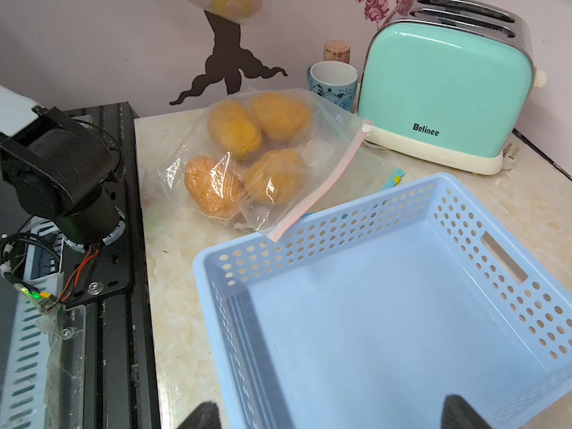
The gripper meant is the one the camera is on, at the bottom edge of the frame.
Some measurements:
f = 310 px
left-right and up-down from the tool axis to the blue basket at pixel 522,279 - right by 224 millimetres; down by 116 millimetres
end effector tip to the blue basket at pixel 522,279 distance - 355 millimetres
